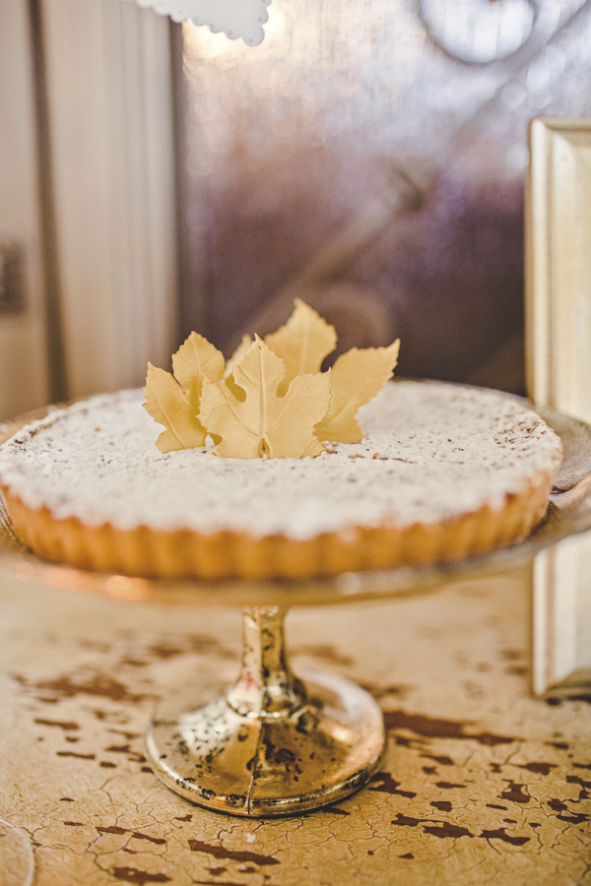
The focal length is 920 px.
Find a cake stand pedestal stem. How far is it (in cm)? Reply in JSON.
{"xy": [267, 733], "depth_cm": 46.2}
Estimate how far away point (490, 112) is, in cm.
62.5
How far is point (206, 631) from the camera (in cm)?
60.1
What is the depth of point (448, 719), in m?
0.493
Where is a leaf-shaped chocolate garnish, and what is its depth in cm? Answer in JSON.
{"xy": [265, 410], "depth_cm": 40.8}
